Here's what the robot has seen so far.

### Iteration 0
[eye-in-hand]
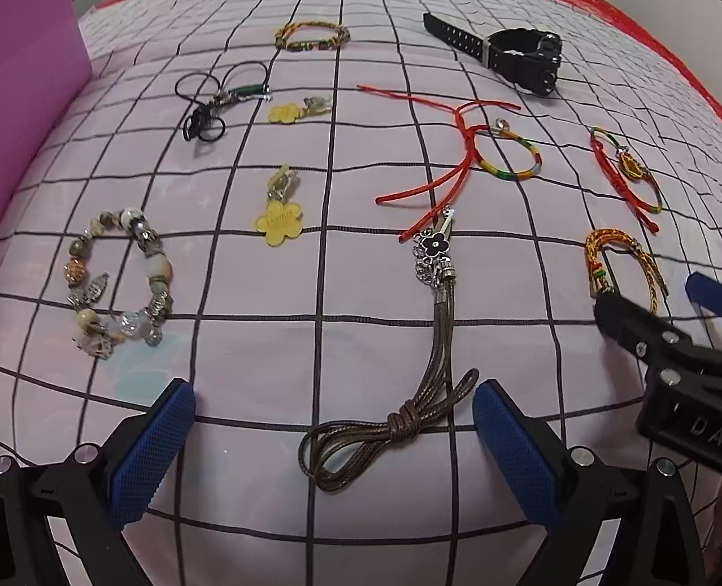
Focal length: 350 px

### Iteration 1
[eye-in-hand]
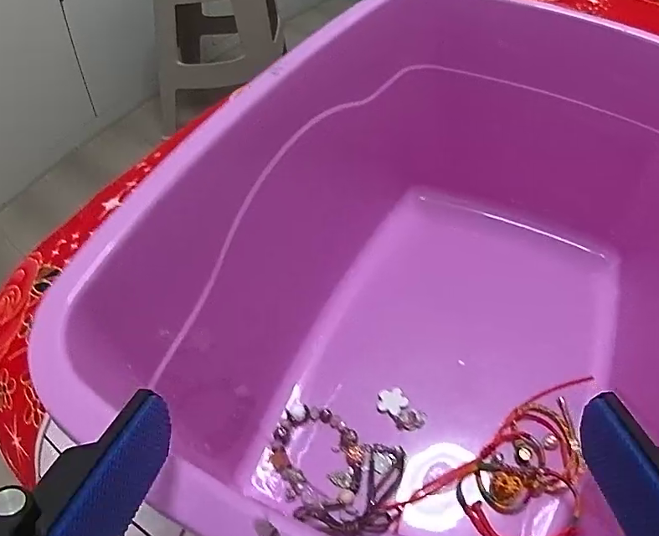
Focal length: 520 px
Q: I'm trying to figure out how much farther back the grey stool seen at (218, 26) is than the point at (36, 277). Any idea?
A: approximately 96.0 cm
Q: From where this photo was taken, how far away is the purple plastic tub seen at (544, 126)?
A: approximately 35.3 cm
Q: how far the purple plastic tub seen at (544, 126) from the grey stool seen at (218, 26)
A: approximately 129.1 cm
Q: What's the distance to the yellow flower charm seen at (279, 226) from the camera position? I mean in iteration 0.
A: approximately 14.1 cm
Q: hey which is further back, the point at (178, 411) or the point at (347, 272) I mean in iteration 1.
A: the point at (347, 272)
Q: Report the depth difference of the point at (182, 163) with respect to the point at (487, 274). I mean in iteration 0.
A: approximately 2.2 cm
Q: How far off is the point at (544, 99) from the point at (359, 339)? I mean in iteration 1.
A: approximately 22.2 cm
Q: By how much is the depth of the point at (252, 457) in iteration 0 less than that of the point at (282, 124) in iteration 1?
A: 15.4 cm
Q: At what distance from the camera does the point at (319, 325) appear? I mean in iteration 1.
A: approximately 36.0 cm
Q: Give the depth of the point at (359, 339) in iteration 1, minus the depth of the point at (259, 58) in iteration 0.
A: 14.7 cm
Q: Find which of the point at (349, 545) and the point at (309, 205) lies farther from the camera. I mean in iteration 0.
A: the point at (309, 205)
